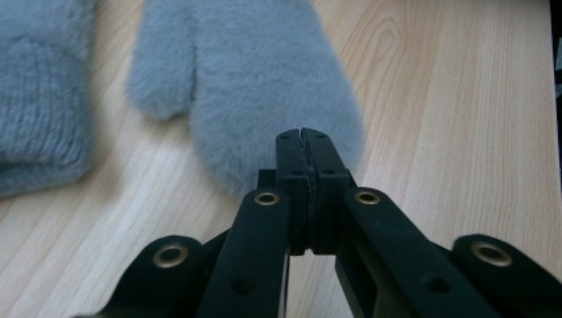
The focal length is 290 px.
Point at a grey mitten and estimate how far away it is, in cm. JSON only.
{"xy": [273, 89], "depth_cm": 13.8}
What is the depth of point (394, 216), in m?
0.07
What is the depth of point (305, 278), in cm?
12.4
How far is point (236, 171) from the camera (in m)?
0.12
